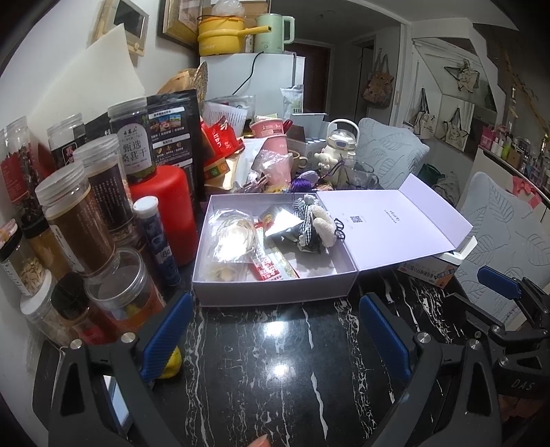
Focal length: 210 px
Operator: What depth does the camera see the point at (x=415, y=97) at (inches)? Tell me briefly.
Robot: The distance between the lens and the point at (x=415, y=97) is 54.2 inches.
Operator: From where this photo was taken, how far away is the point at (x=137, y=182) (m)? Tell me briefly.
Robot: The range from the camera to the point at (x=137, y=182) is 0.243 metres.
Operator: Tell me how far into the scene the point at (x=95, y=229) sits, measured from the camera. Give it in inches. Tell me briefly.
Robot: From the lens, the point at (x=95, y=229) is about 5.9 inches away.
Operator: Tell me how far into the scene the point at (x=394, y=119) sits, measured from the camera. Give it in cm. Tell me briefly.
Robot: Looking through the camera, the point at (x=394, y=119) is about 154.8 centimetres away.
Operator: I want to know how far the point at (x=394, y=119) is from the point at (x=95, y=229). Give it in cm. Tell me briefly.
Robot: Going straight from the point at (x=394, y=119) to the point at (x=95, y=229) covers 219.7 centimetres.
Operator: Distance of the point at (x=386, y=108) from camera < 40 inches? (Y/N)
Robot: N
